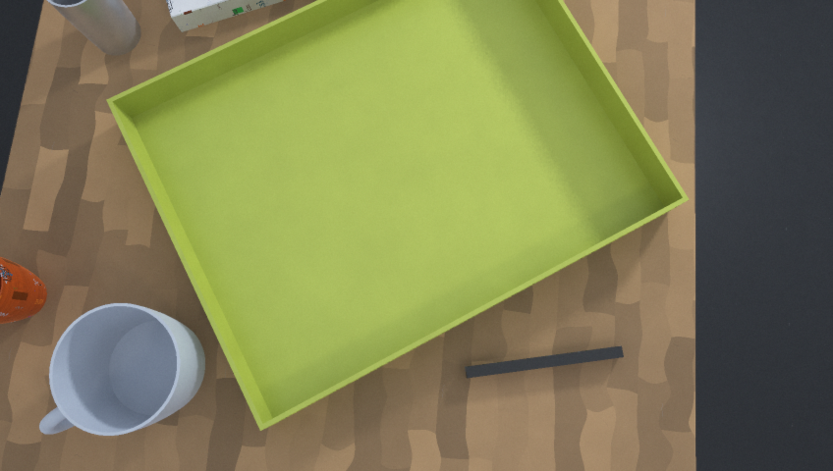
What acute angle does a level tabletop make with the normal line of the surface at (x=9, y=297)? 2°.
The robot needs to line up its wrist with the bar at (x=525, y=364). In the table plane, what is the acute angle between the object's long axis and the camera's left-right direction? 7°.
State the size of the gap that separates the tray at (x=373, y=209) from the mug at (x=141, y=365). 0.02 m.
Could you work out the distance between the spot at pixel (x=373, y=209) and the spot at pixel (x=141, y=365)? 0.23 m.
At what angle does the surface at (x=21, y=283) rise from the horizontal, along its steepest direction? 86°.
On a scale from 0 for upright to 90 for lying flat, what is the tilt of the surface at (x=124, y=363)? 90°.
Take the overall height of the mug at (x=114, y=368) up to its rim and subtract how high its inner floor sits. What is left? 0.07 m.
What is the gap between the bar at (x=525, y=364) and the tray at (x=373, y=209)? 0.03 m.
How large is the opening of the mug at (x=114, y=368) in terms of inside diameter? 0.09 m.
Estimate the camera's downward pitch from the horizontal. 79°.
